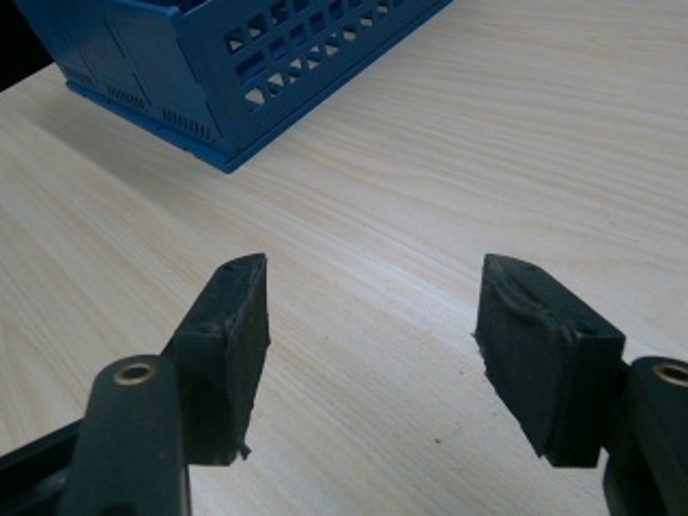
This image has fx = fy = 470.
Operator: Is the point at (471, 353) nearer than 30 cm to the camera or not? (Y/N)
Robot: Y.
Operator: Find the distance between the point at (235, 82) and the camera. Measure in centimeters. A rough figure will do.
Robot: 26 cm.
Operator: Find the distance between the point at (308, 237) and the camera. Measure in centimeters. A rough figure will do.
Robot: 24 cm.
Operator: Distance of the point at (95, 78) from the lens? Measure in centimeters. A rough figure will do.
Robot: 36 cm.
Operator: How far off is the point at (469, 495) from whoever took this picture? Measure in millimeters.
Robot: 151 mm.
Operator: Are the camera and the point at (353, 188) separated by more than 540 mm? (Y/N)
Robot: N.
